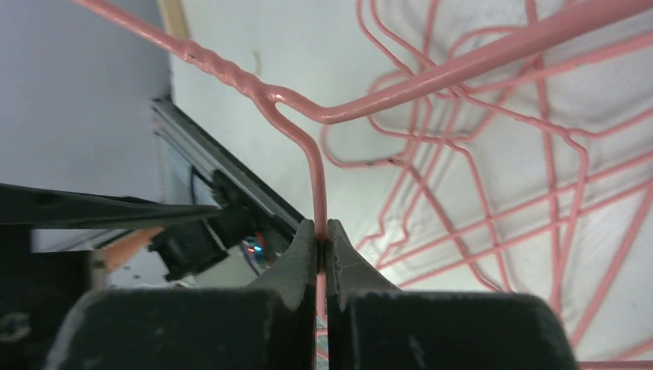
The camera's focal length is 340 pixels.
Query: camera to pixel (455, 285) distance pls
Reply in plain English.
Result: The camera is separated from pixel (455, 285) by 33.9 cm.
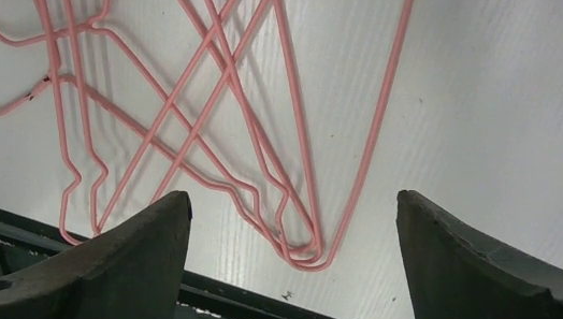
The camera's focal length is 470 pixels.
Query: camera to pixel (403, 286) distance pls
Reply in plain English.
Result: The camera is separated from pixel (403, 286) by 35.2 cm.
